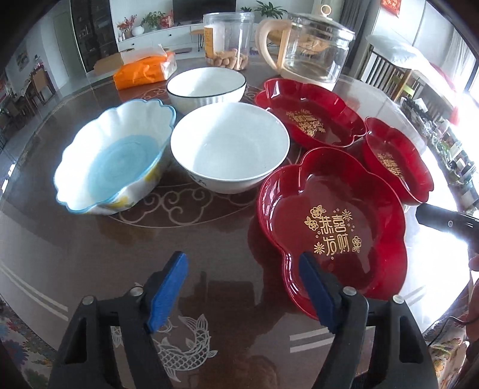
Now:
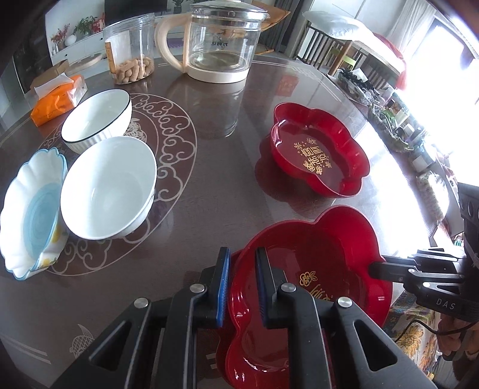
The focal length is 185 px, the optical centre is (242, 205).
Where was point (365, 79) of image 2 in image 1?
[426, 110]
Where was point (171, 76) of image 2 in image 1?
[265, 74]
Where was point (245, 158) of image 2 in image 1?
hidden
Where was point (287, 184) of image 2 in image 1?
hidden
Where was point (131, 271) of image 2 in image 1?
[231, 232]
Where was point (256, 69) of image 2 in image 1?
[338, 85]
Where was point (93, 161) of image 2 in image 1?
[210, 118]
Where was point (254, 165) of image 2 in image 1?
hidden
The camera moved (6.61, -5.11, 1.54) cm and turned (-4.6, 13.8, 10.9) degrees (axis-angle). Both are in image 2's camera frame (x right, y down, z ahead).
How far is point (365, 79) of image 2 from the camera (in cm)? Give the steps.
Same point in image 1: (426, 110)
Lens distortion: too large to triangulate
Depth by eye ≈ 54.3 cm
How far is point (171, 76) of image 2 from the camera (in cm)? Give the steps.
Same point in image 1: (265, 74)
Lens distortion: too large to triangulate
Depth by eye ≈ 30.6 cm
